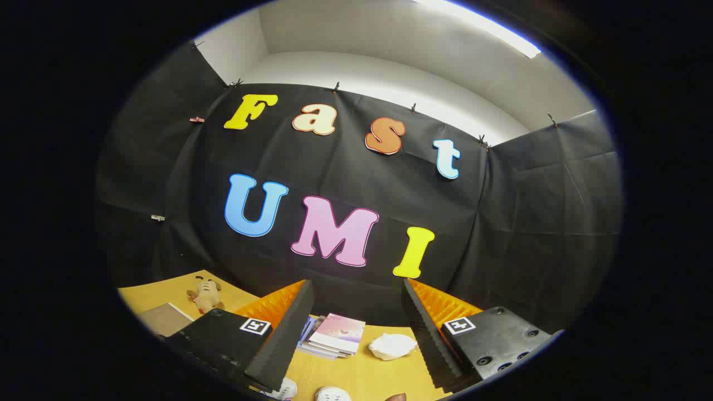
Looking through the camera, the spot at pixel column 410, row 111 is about 93.5 cm away.
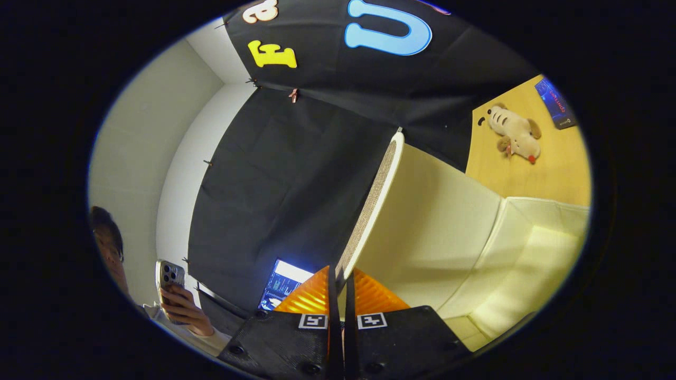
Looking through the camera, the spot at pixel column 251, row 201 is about 97.1 cm away.
